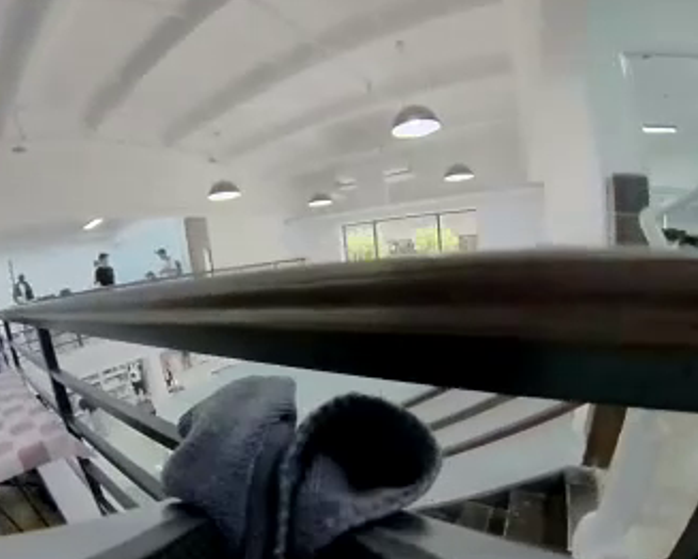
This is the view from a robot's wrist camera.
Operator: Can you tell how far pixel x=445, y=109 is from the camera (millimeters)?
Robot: I'd say 5316 mm.
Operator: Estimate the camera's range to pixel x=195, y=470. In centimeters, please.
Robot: Looks like 7.7 cm.
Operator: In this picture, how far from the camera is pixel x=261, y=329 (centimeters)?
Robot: Its depth is about 21.7 cm.
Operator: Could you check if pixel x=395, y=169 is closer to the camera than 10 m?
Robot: Yep.
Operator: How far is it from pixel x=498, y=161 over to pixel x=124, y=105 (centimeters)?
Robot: Roughly 629.2 cm.
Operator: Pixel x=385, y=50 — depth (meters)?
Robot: The depth is 3.815 m.
